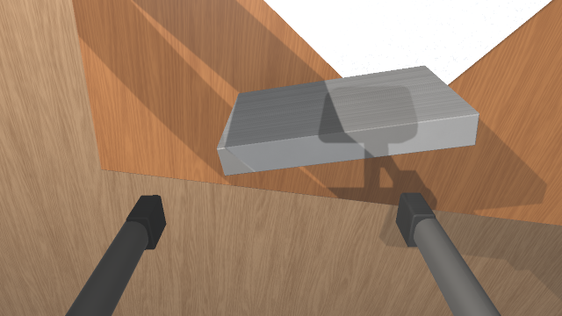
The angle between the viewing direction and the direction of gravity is 31°.
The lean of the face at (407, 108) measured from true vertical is 0°.
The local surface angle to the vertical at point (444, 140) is 90°.
